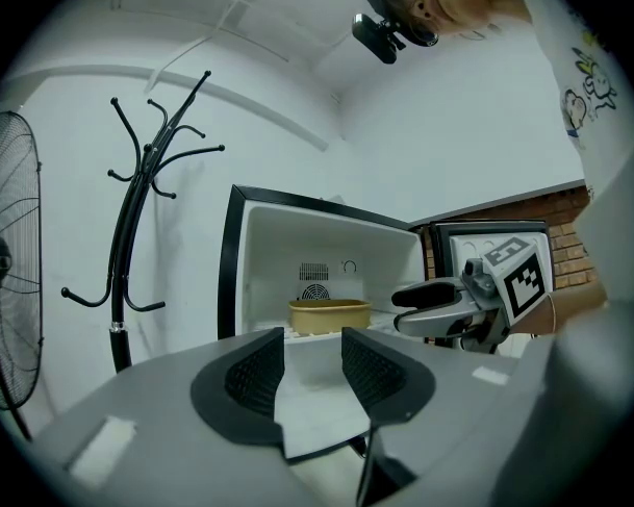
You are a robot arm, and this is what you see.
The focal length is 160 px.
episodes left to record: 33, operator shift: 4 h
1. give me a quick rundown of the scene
A wide-angle view from a gripper facing an open white compartment with dark edges, like a small fridge or freezer, with a tan tub inside. A black coat rack and a fan stand on the left against white walls. On the right a person is holding a second gripper, and part of their face shows at the top.
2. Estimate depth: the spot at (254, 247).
~36.1 centimetres.
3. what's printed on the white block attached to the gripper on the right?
It has a black and white square marker pattern, like a fiducial tag.
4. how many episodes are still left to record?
There are 33 episodes left to record.
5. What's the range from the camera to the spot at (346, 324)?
~26.1 centimetres.
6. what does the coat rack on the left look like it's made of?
Black metal, by the look of it
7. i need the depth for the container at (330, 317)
~25.8 centimetres.
